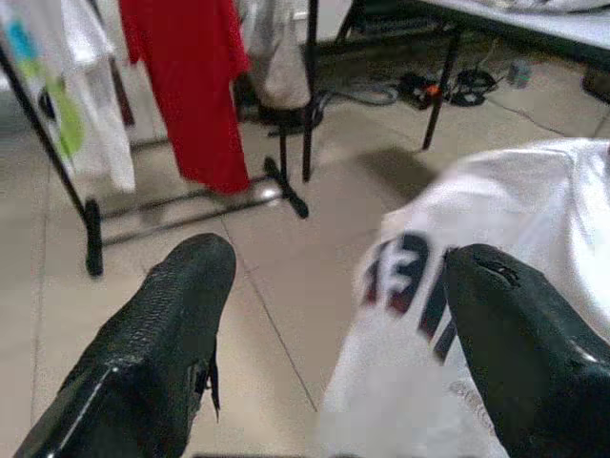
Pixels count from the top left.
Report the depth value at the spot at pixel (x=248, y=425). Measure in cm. about 81.7 cm
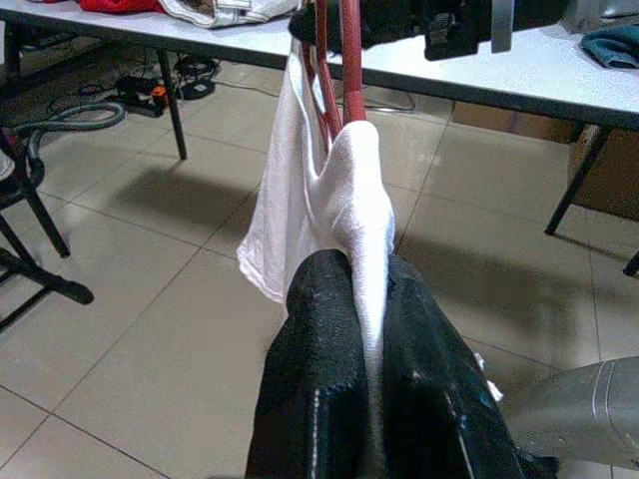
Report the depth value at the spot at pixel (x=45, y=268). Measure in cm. about 113.3 cm
